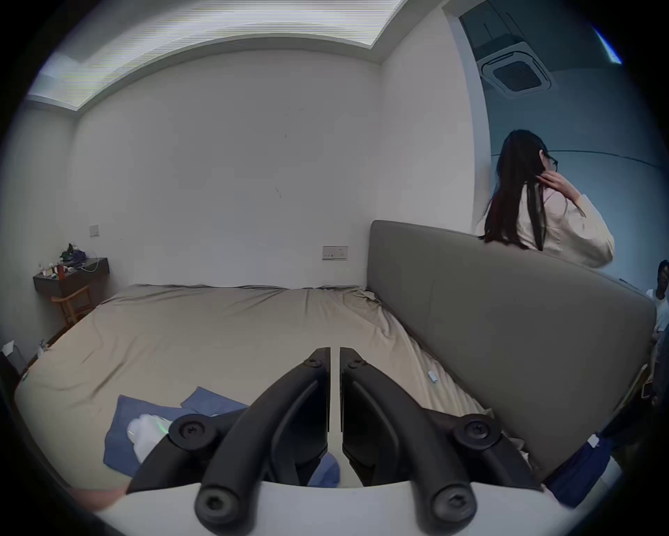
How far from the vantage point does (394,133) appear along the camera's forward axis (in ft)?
3.45

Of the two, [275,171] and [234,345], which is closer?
[234,345]

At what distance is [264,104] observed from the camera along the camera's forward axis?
989 mm

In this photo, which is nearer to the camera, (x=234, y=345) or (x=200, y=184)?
(x=234, y=345)

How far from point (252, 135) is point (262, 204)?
485mm

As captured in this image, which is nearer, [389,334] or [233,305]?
[389,334]

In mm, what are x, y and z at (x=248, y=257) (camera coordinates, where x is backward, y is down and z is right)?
(-1270, -73, -586)

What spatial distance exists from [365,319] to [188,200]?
1364 millimetres

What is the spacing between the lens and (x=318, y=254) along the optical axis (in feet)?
4.51

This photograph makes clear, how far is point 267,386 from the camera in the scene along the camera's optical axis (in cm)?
54.8

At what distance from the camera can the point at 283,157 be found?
1.14 m

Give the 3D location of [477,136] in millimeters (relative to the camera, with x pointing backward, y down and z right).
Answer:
(-507, -498, 542)

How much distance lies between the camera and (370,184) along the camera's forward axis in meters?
1.31

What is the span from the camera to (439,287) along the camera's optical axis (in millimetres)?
682

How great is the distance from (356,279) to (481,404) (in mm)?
1171

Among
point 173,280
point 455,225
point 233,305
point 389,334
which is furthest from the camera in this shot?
point 173,280

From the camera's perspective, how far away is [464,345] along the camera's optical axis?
536mm

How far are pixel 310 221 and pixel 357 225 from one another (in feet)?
1.09

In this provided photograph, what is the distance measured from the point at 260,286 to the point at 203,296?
407 millimetres

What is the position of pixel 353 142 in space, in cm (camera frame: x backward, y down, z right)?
(-119.9, -87.4, 13.6)

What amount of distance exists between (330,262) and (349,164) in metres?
0.70

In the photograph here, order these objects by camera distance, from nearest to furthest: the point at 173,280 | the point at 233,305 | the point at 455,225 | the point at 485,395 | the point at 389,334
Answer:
the point at 485,395
the point at 455,225
the point at 389,334
the point at 233,305
the point at 173,280

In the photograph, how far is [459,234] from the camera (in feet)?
1.93
